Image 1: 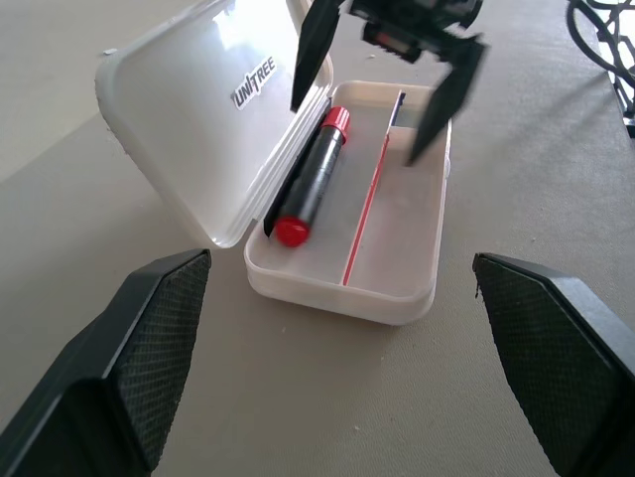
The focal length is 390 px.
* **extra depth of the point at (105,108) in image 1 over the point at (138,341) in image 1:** 7.2 cm
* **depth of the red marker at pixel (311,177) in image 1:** 21.9 cm
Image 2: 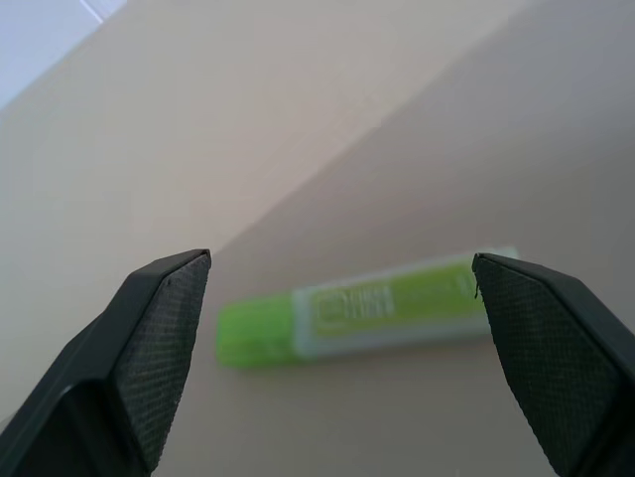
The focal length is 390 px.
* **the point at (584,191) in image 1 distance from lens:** 21.7 cm
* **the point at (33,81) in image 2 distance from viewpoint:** 43.0 cm
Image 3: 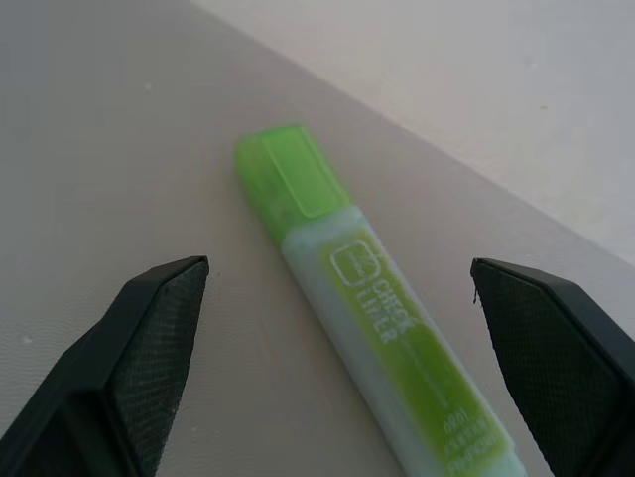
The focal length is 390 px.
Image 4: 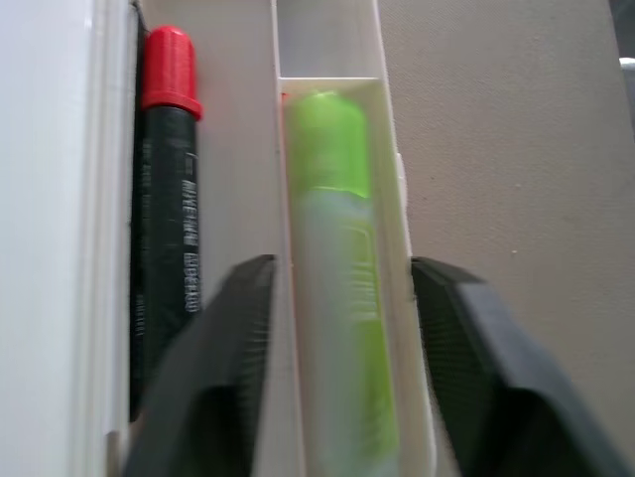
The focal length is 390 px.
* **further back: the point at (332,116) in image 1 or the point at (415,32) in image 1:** The point at (332,116) in image 1
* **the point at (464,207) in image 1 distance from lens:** 20.9 cm
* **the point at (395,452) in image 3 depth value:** 9.2 cm
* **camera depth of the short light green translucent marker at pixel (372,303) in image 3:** 9.9 cm
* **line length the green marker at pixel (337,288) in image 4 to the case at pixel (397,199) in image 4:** 4.4 cm
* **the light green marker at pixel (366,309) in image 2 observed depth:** 12.8 cm
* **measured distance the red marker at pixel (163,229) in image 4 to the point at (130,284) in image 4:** 1.8 cm
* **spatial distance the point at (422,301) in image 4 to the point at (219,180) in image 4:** 7.2 cm
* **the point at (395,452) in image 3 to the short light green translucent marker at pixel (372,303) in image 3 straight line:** 3.5 cm
